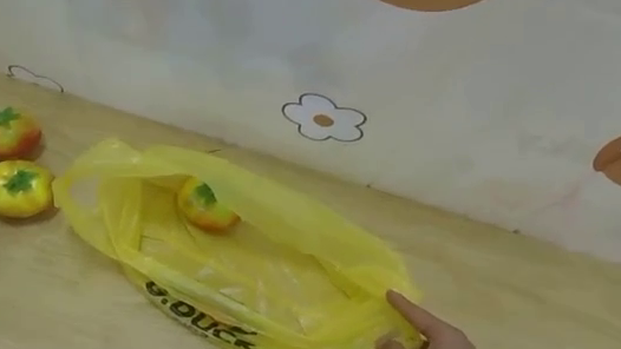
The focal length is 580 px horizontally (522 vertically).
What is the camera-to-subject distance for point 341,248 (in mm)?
619

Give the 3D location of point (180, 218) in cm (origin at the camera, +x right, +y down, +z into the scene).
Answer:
(-14.4, 5.4, 63.0)

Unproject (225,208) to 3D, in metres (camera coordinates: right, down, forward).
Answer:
(-0.087, 0.039, 0.583)

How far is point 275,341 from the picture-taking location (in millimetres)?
541

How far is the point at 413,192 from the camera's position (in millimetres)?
723

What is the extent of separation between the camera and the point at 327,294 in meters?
0.639

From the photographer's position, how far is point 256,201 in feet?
1.902

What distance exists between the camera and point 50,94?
0.697 meters

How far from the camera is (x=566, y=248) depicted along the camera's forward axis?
75.6cm

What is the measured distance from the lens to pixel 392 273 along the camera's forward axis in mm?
602

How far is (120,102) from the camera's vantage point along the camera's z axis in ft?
2.268

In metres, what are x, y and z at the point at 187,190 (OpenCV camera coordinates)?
(-0.133, 0.020, 0.616)
